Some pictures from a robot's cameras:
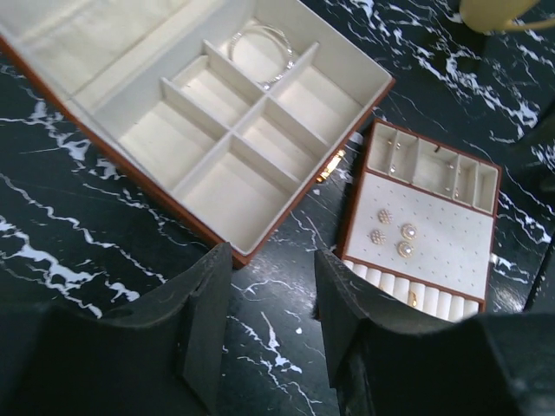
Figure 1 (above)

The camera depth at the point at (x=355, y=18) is 16 inches.
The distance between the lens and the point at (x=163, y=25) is 11 inches.
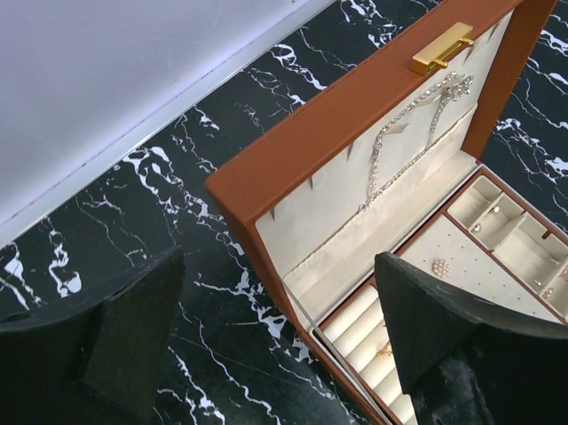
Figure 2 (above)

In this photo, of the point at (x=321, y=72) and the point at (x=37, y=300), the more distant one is the point at (x=321, y=72).
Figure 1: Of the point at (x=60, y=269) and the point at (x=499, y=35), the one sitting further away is the point at (x=499, y=35).
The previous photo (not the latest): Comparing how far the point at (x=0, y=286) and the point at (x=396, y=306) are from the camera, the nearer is the point at (x=396, y=306).
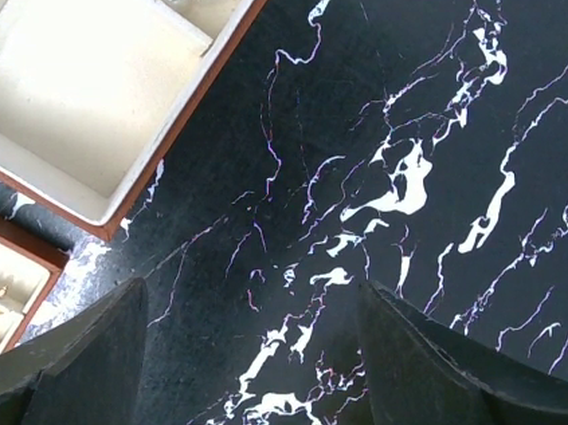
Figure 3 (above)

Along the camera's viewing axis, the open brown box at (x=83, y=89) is 9 inches out.
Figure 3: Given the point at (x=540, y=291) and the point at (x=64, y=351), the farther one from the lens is the point at (x=540, y=291).
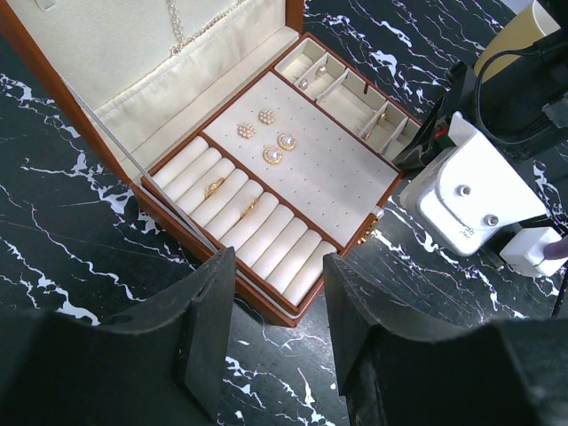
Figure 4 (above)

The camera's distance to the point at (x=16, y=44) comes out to 6 inches.
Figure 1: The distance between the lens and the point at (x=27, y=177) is 12 inches.
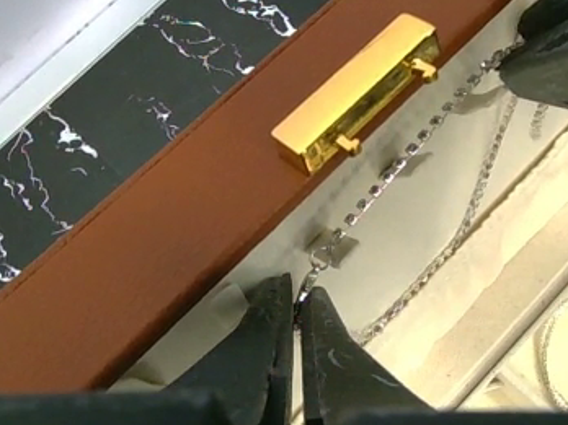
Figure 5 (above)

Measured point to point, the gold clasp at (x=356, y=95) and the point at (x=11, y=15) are 12 inches apart.
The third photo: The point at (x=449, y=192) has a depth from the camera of 11 inches.
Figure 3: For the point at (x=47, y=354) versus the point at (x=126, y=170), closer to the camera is the point at (x=47, y=354).
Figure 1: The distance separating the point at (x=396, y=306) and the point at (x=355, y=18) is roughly 17 inches.
